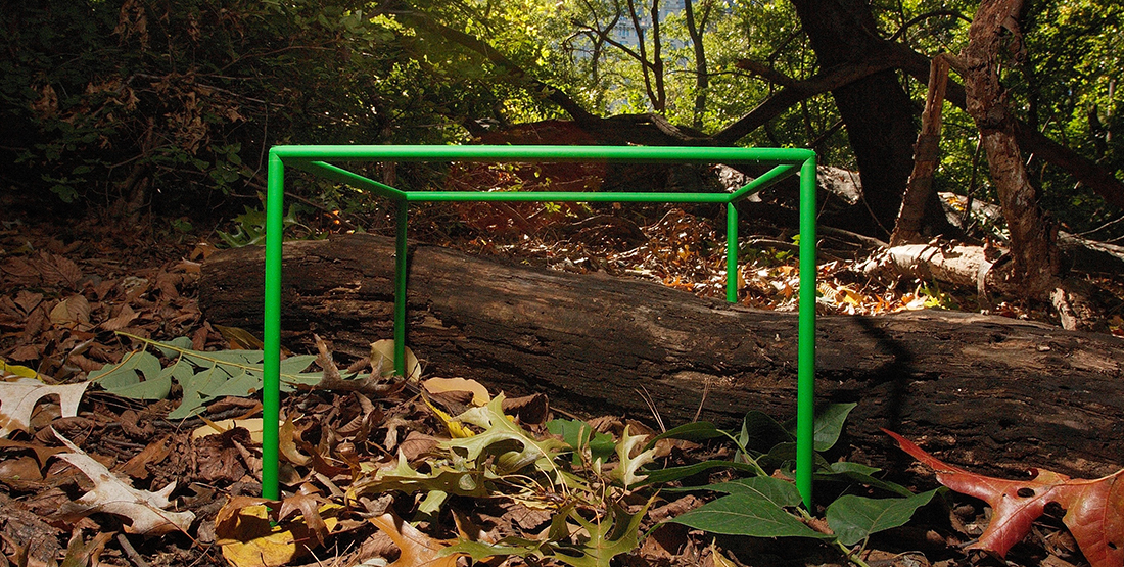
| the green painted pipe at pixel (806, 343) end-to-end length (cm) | 30 |
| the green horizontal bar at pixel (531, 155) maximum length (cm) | 44 |
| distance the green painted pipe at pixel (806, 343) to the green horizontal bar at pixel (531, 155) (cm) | 28 |
